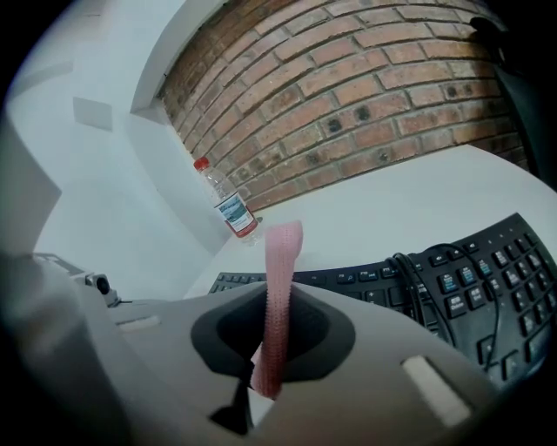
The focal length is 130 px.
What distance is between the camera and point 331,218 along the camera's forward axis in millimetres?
246

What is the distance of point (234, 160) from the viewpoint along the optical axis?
428 millimetres

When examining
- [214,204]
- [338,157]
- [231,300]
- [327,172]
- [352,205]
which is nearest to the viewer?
[231,300]

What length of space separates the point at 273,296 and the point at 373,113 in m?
0.410

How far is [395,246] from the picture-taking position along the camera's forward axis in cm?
12.9

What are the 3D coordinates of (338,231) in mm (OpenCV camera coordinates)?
(99, 19, 207)

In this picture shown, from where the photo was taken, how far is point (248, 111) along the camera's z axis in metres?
0.317

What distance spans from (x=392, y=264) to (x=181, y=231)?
570mm

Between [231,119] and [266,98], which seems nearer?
[266,98]

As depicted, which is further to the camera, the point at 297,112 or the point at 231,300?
the point at 297,112

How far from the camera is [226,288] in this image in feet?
0.601

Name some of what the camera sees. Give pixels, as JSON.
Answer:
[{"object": "dark cable", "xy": [416, 277]}]

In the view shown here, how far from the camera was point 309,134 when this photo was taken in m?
0.310

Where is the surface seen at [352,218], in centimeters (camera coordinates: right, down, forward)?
(12.9, -0.3, 21.3)

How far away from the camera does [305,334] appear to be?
0.066 m

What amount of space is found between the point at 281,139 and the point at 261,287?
376mm

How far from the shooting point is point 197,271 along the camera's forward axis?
446 millimetres

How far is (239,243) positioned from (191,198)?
301 millimetres
